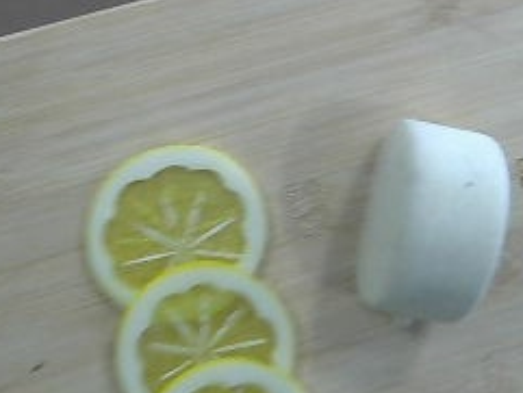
Measured from the camera, the bun at (435, 218) is 12.1 inches away.
The breadth of the bun at (435, 218) is about 1.8 inches.
